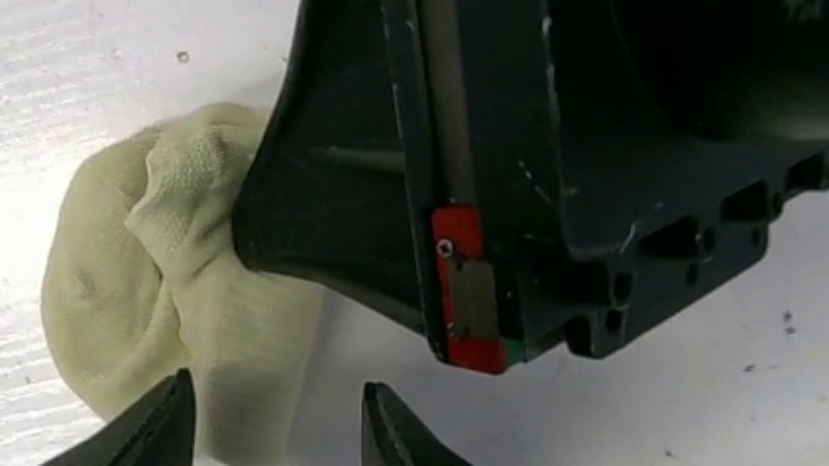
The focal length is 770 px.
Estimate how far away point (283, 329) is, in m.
0.17
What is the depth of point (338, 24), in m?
0.12
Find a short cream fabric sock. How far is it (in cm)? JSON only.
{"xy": [150, 295], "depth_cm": 17.4}
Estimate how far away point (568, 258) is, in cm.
8.2
